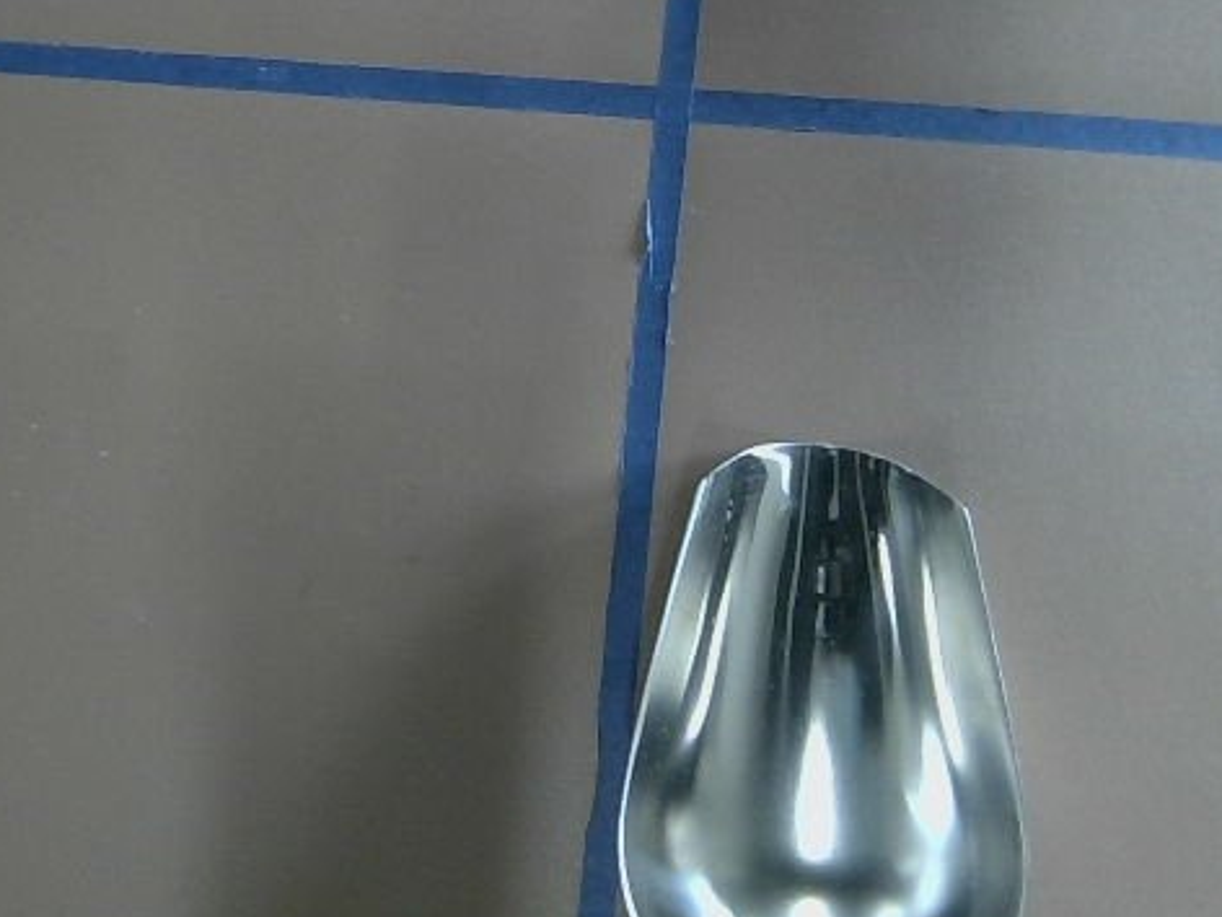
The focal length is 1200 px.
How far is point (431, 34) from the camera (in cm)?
35.9
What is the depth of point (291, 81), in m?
0.36
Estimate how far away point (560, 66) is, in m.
0.35
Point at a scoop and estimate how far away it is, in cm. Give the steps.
Location: (824, 765)
Edges: (645, 694), (1003, 694)
Size in the image = 1003 - 645 = 358 px
Actual size ~ 9.2 cm
Distance = focal length * actual size / size in the image = 1200 * 9.2 / 358 = 30.8 cm
